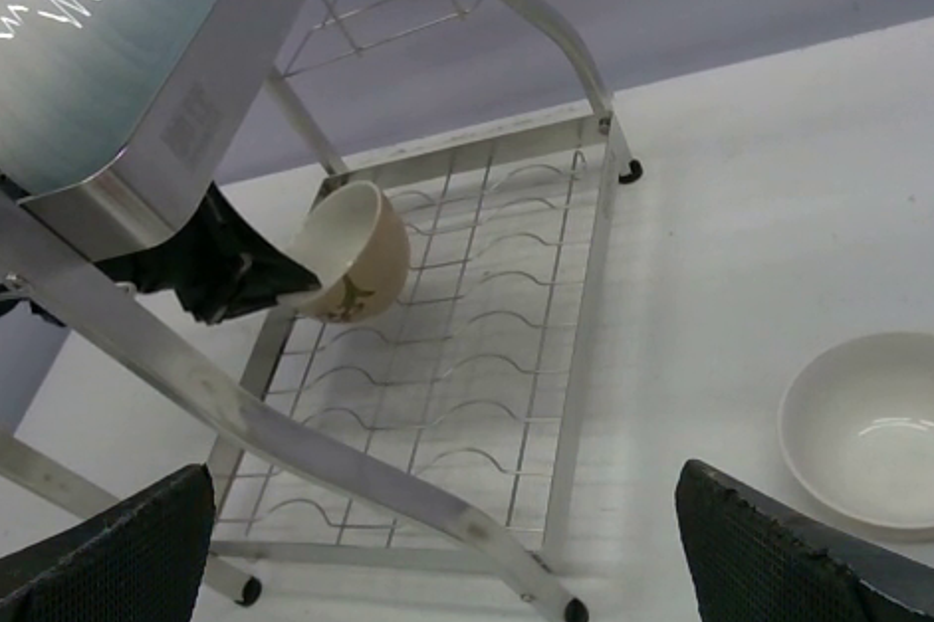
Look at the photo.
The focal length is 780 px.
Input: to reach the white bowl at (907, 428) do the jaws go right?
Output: yes
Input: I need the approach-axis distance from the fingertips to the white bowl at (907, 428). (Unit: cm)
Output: 17.4 cm forward.
